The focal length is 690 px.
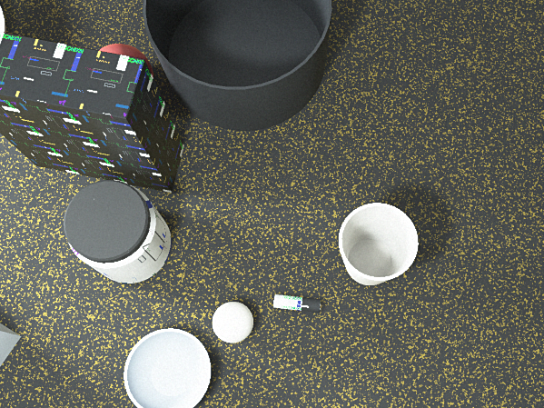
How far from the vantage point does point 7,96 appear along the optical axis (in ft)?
1.986

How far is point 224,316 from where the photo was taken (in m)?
0.708

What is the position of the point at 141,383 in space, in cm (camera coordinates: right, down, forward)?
(-13.5, 18.5, 72.2)

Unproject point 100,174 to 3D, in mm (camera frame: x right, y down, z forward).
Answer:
(-193, -33, 784)

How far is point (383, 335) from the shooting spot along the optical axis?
0.735 m

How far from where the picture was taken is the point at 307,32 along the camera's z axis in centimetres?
84.0

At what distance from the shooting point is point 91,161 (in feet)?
2.427

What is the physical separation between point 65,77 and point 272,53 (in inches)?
11.78

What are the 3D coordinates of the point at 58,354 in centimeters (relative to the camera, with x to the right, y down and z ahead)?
(-22.7, 16.0, 74.6)

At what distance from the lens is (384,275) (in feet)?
2.459

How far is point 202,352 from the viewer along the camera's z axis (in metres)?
0.716

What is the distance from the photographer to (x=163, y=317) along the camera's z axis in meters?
0.752

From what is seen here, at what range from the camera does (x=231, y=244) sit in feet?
2.533

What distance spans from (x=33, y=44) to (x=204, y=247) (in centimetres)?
28.0

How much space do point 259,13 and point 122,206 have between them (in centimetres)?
32.3
